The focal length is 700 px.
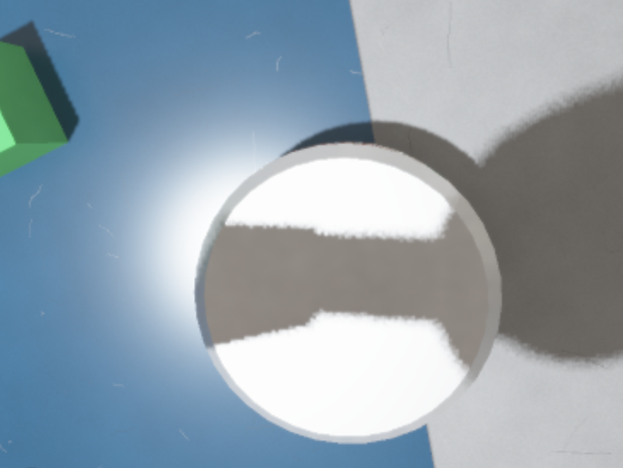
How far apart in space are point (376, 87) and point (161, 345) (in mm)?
111

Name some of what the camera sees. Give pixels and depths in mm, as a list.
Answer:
- can [347, 292]: 190 mm

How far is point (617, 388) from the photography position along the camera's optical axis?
8.79 inches

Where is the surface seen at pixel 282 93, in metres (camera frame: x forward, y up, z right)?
(0.219, 0.044, -0.009)

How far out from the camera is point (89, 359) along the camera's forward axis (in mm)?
238

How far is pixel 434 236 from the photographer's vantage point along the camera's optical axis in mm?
186

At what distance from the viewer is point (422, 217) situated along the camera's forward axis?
0.185 m

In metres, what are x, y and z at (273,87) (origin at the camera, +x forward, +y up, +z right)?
(0.219, 0.046, -0.012)

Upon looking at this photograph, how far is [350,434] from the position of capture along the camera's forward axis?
19.6 cm

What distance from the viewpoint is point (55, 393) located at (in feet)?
0.790

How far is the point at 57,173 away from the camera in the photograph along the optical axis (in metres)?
0.229

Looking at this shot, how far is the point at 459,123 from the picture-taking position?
8.52 inches
